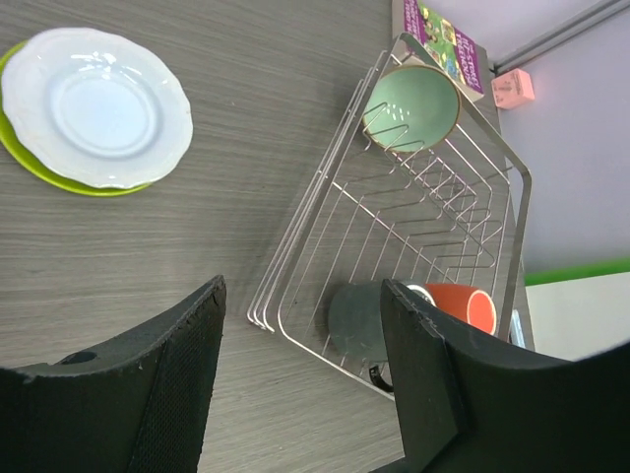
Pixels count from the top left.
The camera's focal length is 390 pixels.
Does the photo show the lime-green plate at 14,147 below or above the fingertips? Above
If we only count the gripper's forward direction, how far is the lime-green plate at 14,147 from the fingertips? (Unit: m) 0.168 m
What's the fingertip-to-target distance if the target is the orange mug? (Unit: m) 0.313 m
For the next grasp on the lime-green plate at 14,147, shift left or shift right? Left
